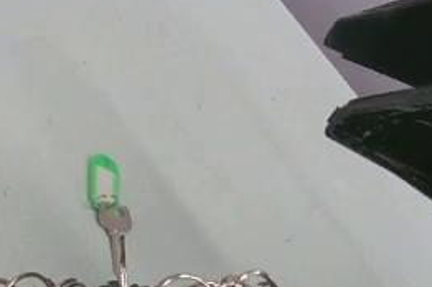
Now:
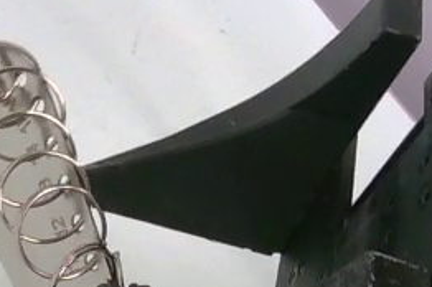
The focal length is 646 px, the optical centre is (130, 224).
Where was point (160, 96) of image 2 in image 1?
[222, 145]
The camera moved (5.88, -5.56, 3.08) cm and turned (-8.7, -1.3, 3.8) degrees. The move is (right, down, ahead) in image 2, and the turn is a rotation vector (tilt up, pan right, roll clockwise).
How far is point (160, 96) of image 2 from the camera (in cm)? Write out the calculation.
In image 1: (222, 145)
Lens distortion: small
Without the rotation = (222, 145) rotated by (8.7, 1.3, -3.8) degrees = (231, 36)
Shift in x = 231 - 160 = 71 px
Pixels from centre = 231 - 130 = 101 px
Depth = (focal length * move right - pixels from centre * move ahead) / shift = (646 * 5.88 - 101 * 3.08) / 71 = (3798.48 - 311.08) / 71 = 3487.4 / 71 = 49.1 cm
